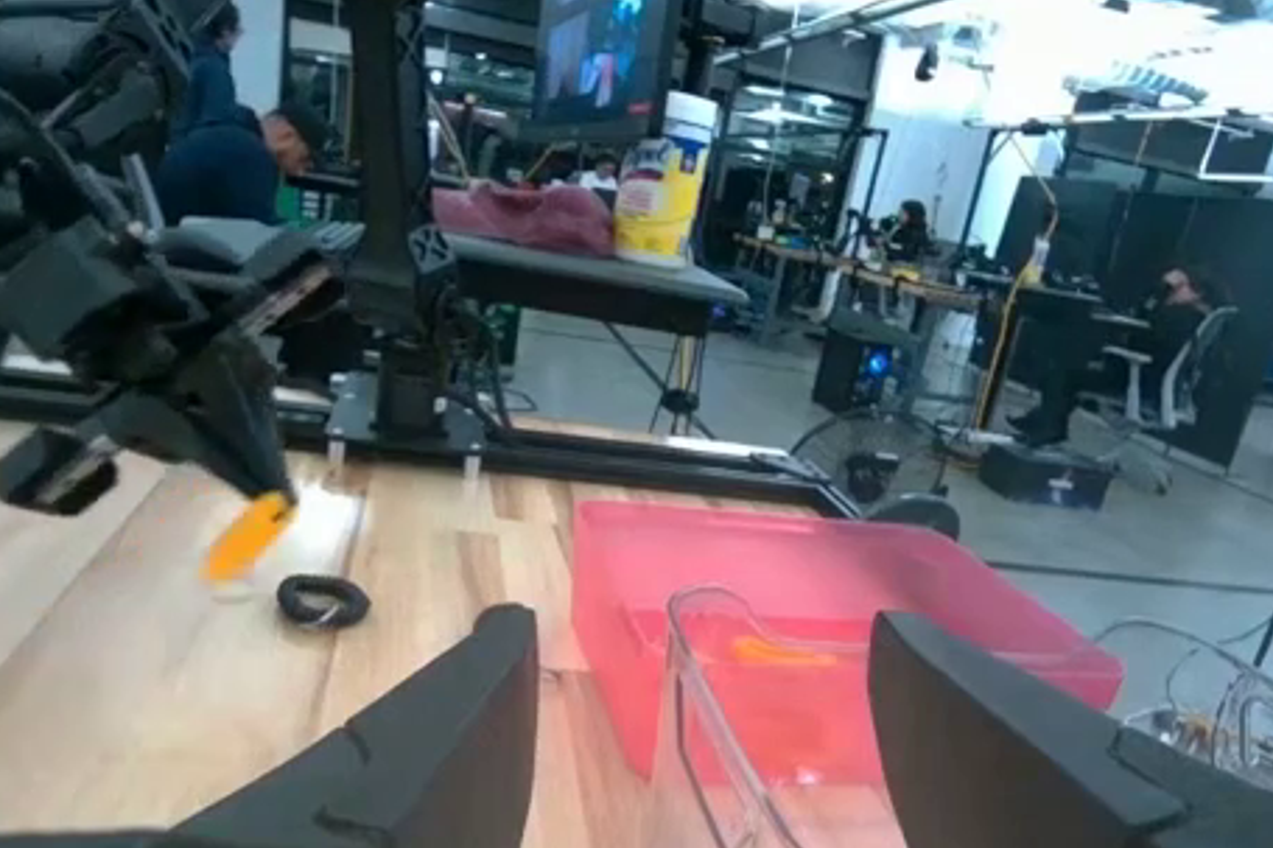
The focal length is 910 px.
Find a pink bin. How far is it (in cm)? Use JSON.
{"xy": [818, 572], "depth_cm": 59.0}
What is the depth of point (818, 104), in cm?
520.5
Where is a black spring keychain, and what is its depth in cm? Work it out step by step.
Pixel: (320, 600)
Opposite edges: (278, 601), (370, 601)
Span in pixels = 370 − 278 = 92 px
Real span ≈ 4.8 cm
Depth = focal length × real span ÷ span in pixels = 910 × 4.8 ÷ 92 = 47.5 cm
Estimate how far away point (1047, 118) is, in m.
5.00
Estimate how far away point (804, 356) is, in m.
5.40
